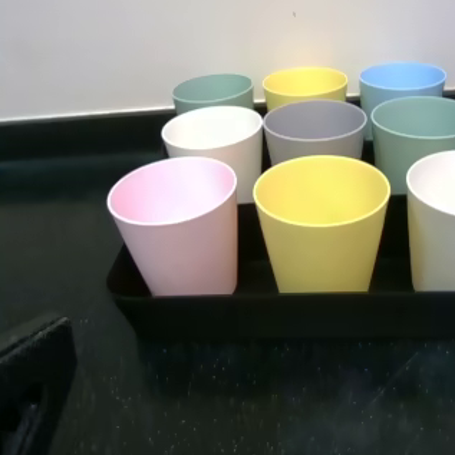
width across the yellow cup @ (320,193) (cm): 6.9
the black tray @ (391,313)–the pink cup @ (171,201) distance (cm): 15.8
